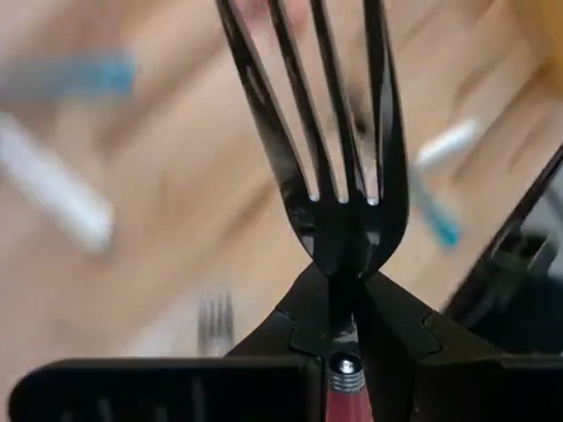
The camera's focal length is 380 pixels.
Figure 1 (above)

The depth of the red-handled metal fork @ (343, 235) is 8.7 cm.
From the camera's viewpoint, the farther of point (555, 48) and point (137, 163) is point (555, 48).
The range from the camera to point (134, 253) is 27.3 cm.
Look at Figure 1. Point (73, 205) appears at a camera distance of 25.2 cm.
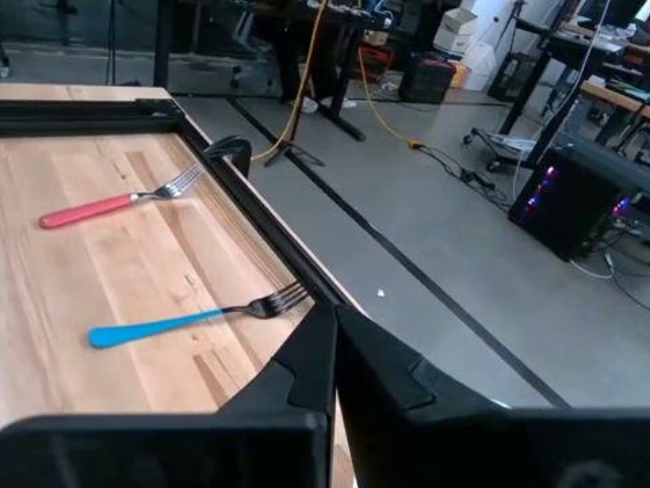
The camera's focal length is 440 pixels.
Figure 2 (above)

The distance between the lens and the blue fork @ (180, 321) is 37.4 cm.
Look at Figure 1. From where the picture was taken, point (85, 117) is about 25.4 cm away.
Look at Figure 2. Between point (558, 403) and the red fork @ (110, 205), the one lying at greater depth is point (558, 403).
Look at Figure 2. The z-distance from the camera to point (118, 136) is 60.6 cm.
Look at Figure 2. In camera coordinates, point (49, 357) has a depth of 31.3 cm.
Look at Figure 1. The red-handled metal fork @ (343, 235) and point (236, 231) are 21.6 cm apart.
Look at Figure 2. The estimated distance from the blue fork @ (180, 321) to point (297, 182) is 225.1 cm.
